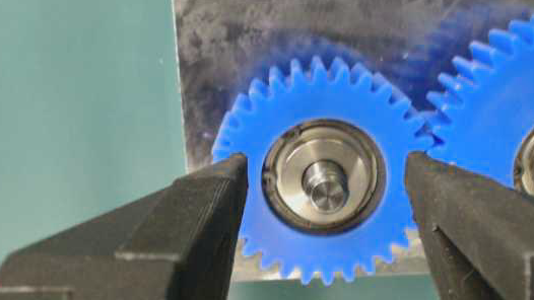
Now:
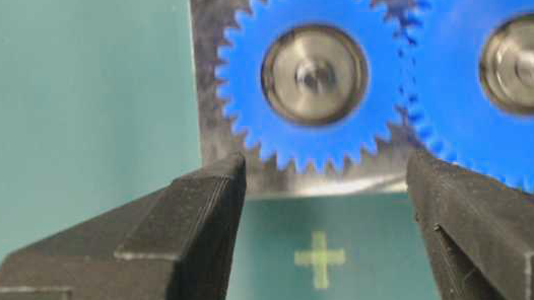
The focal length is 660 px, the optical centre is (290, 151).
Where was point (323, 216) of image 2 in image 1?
[326, 287]
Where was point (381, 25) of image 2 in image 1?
[401, 123]
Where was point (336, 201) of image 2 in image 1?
hidden
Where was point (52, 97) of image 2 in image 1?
[24, 159]
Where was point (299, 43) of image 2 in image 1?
[308, 141]
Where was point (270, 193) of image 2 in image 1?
[269, 276]
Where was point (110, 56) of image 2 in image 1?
[89, 114]
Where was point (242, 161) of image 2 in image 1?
on the gripper
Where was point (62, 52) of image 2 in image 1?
[34, 109]
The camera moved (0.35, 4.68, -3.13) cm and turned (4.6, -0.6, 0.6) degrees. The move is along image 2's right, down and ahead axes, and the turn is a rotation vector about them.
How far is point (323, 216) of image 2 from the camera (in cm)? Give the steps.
Match in image 1: (326, 287)
Lens distortion: small
Corrected for the turn = (326, 287) rotated by (-4.6, 0.6, -0.6) degrees = (335, 343)
Shift in y = 343 - 216 = 127 px
Pixels from centre = 343 - 151 = 192 px
Depth = (focal length * move down - pixels from centre * move ahead) / shift = (660 * 4.68 - 192 * (-3.13)) / 127 = (3088.8 - (-600.96)) / 127 = 3689.76 / 127 = 29.1 cm
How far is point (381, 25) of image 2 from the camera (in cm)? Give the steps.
Match in image 1: (401, 123)
Lens distortion: small
Corrected for the turn = (401, 123) rotated by (-4.6, 0.6, -0.6) degrees = (408, 175)
Shift in y = 175 - 25 = 150 px
Pixels from centre = 175 - 151 = 24 px
Depth = (focal length * move down - pixels from centre * move ahead) / shift = (660 * 4.68 - 24 * (-3.13)) / 150 = (3088.8 - (-75.12)) / 150 = 3163.92 / 150 = 21.1 cm
